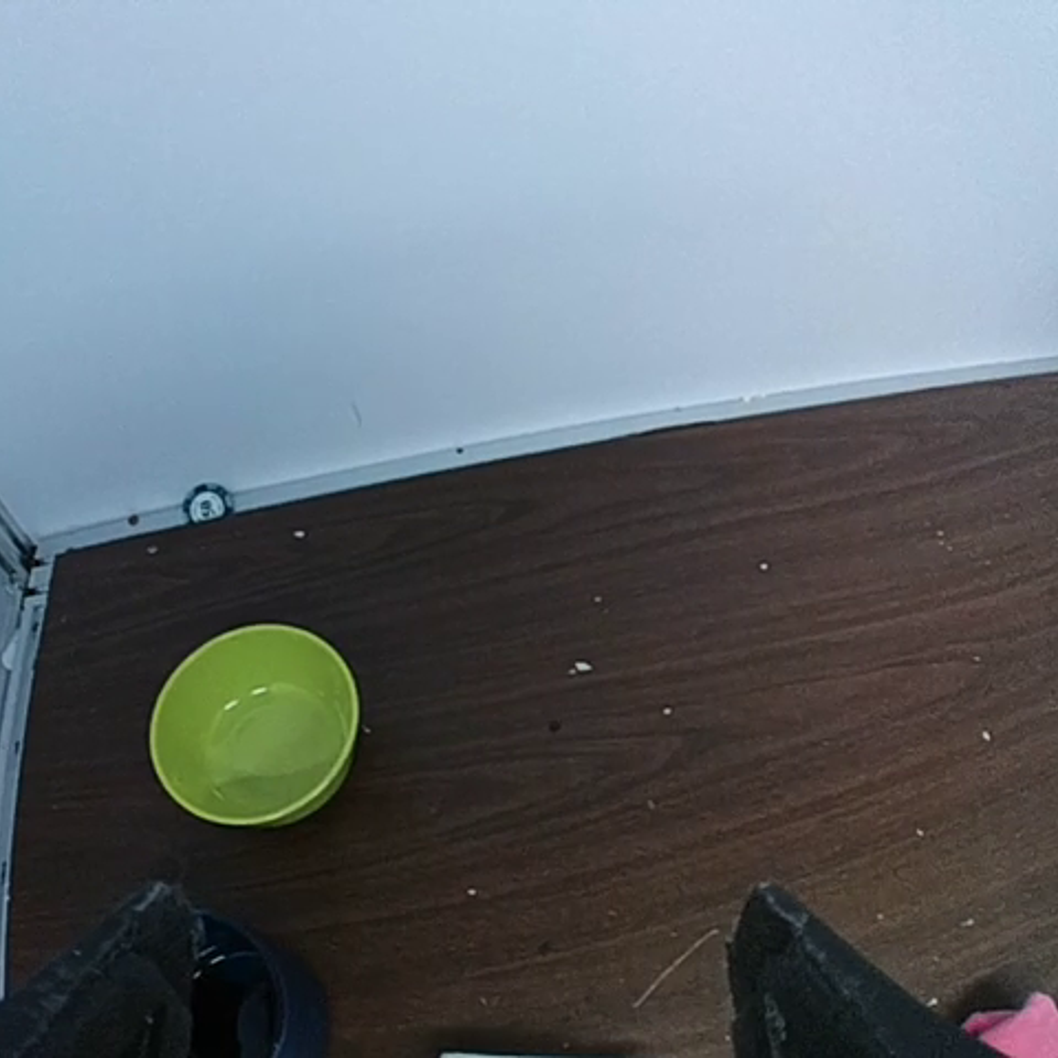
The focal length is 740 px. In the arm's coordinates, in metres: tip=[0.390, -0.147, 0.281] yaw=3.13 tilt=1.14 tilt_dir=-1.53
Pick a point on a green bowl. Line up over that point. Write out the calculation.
Green bowl: pixel (252, 732)
Spot straight below the gripper: (515, 1040)
Gap right in the picture ~ -0.143 m
Gap up in the picture ~ 0.162 m
Picture right, in the arm's axes = (cos(yaw), sin(yaw)) = (cos(3.13), sin(3.13)) = (-1.000, 0.012)
Picture up, in the arm's axes = (-sin(yaw), cos(yaw)) = (-0.012, -1.000)
Move = gap right * picture right + gap up * picture up = -0.143 * (-1.000, 0.012) + 0.162 * (-0.012, -1.000) = (0.141, -0.164) m
Goal = tip + move = (0.390, -0.147) + (0.141, -0.164) = (0.531, -0.311) m
Length of the move = sqrt(0.141**2 + (-0.164)**2) = 0.216 m
Lined up to begin with (within 0.02 m)? 0.216 >= 0.02, so no
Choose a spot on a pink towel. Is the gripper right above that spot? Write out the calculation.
Pink towel: pixel (997, 1030)
Spot straight below the gripper: (515, 1040)
Gap right in the picture ~ 0.227 m
Gap up in the picture ~ -0.036 m
Picture right, in the arm's axes = (cos(yaw), sin(yaw)) = (cos(3.13), sin(3.13)) = (-1.000, 0.012)
Picture up, in the arm's axes = (-sin(yaw), cos(yaw)) = (-0.012, -1.000)
Move = gap right * picture right + gap up * picture up = 0.227 * (-1.000, 0.012) + (-0.036) * (-0.012, -1.000) = (-0.227, 0.039) m
Goal = tip + move = (0.390, -0.147) + (-0.227, 0.039) = (0.163, -0.108) m
Length of the move = sqrt((-0.227)**2 + 0.039**2) = 0.230 m
Lined up (within 0.02 m)? 0.230 >= 0.02, so no
